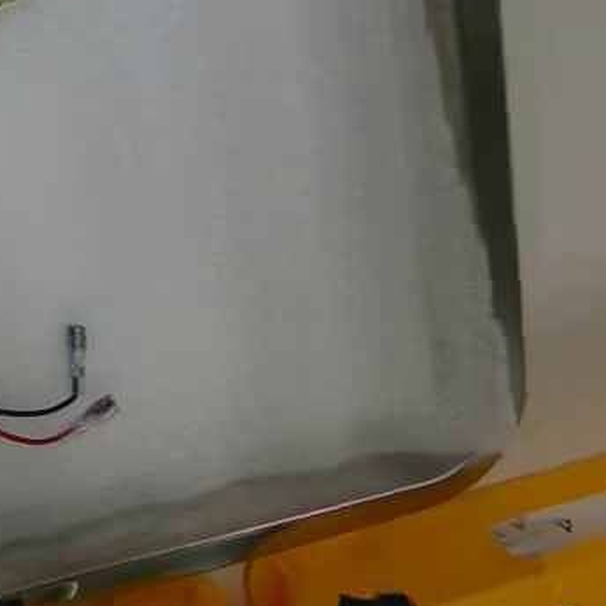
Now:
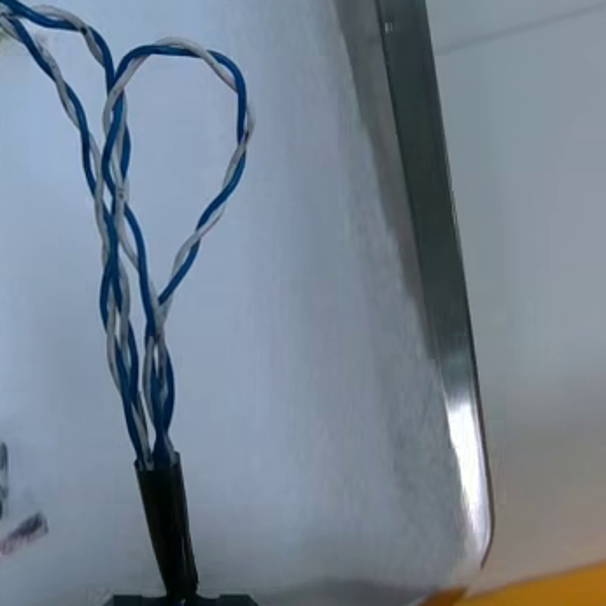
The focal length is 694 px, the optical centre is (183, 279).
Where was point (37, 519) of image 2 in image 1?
[109, 400]
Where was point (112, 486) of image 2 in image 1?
[180, 368]
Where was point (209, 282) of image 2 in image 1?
[278, 175]
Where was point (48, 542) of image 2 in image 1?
[119, 421]
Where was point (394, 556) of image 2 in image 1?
[432, 431]
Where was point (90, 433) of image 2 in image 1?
[162, 317]
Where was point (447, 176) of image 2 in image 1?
[505, 71]
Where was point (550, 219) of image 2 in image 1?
[571, 131]
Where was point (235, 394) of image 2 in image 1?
[296, 282]
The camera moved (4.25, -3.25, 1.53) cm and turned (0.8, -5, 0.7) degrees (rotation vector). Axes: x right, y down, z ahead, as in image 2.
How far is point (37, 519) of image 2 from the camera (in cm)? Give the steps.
Same point in image 1: (109, 400)
Lens distortion: small
Corrected for the turn = (109, 400) rotated by (-0.8, 5, -0.7) degrees = (171, 410)
Disparity in x = 171 - 37 = 134 px
Pixels from centre = 171 - 183 = -12 px
Depth = (focal length * move right - pixels from centre * move ahead) / disparity = (694 * 4.25 - (-12) * 1.53) / 134 = (2949.5 - (-18.36)) / 134 = 2967.86 / 134 = 22.1 cm
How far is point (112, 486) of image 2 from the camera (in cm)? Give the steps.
Same point in image 1: (180, 368)
Lens distortion: small
Corrected for the turn = (180, 368) rotated by (-0.8, 5, -0.7) degrees = (242, 378)
Disparity in x = 242 - 112 = 130 px
Pixels from centre = 242 - 183 = 59 px
Depth = (focal length * move right - pixels from centre * move ahead) / disparity = (694 * 4.25 - 59 * 1.53) / 130 = (2949.5 - 90.27) / 130 = 2859.23 / 130 = 22.0 cm
